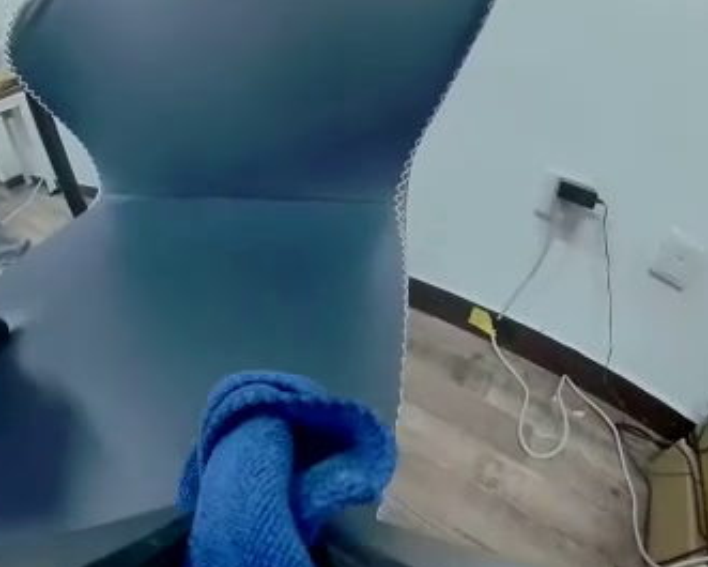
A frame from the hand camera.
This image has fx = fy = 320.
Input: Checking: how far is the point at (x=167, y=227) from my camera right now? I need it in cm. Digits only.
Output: 27.2
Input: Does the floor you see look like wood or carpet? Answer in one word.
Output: Wood
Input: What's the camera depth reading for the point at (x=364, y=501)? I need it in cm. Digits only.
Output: 7.3
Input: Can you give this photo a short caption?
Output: Bunched blue cloth against a teal surface
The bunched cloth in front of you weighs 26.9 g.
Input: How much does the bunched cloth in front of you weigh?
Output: The bunched cloth weighs 26.9 g.
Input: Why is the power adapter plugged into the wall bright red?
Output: The power adapter plugged into the wall is black, not bright red.
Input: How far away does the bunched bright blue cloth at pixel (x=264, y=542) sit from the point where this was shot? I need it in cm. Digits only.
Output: 5.3
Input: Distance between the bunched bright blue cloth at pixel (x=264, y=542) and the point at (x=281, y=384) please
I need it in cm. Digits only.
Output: 5.4
